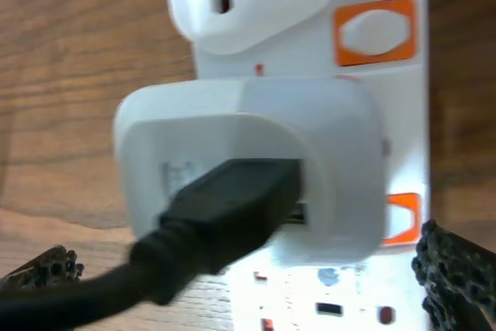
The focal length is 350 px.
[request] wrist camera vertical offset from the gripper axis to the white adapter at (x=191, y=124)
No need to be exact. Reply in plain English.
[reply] I'd say 42 millimetres up.
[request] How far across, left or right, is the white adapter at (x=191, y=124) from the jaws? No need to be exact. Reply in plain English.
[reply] My estimate is 9 millimetres to the left.
